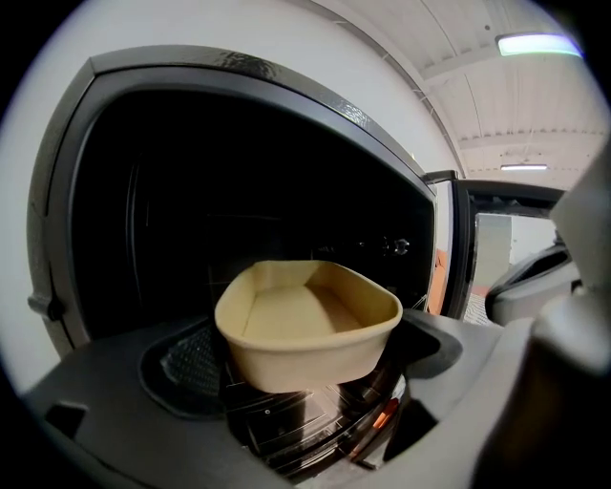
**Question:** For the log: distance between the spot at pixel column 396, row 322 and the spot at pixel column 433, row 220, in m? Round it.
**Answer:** Somewhere around 0.19 meters.

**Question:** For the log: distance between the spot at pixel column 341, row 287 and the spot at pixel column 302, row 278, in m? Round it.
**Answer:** Somewhere around 0.06 meters.

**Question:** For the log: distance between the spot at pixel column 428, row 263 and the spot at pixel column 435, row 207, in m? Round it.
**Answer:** Somewhere around 0.09 meters.

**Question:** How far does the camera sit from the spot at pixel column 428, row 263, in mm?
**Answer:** Approximately 182 millimeters.

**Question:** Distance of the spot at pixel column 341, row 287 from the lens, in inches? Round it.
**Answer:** That's 6 inches.

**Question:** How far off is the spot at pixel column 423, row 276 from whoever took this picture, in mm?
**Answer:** Close to 186 millimeters.

